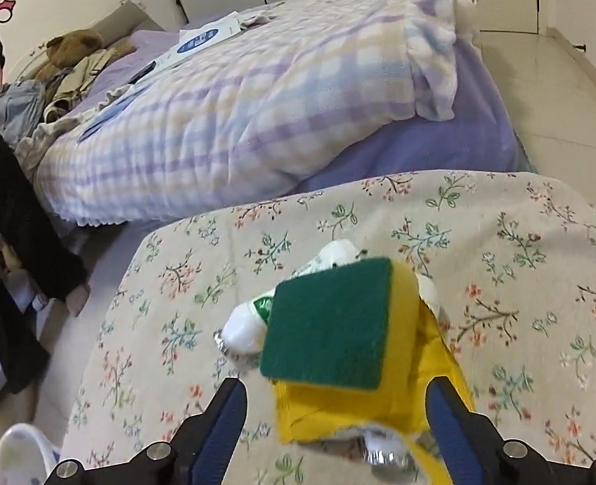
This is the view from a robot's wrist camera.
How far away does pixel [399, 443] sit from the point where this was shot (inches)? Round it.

About 5 in.

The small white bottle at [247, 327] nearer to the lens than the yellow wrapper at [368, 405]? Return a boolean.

false

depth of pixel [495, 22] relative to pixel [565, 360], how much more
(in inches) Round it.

Looks like 62 in.

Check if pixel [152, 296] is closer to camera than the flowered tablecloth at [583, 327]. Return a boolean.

false

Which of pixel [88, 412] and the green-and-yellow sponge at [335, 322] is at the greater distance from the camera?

pixel [88, 412]

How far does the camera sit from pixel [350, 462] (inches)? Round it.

6 in or so.

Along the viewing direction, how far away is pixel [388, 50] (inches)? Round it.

Its depth is about 10 in.

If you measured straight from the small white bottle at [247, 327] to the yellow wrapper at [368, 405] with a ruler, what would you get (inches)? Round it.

Roughly 4 in.

